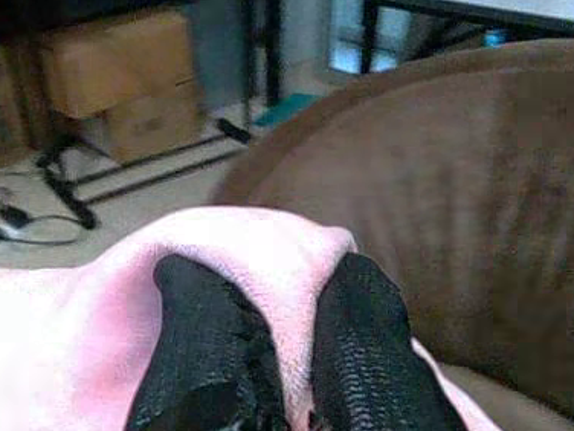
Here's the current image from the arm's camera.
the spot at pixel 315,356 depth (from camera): 7.4 cm
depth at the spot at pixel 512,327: 69.5 cm
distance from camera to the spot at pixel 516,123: 67.6 cm
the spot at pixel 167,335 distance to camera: 7.4 cm
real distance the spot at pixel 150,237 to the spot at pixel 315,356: 4.1 cm
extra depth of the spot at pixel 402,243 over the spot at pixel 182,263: 61.4 cm
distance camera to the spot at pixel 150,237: 10.3 cm
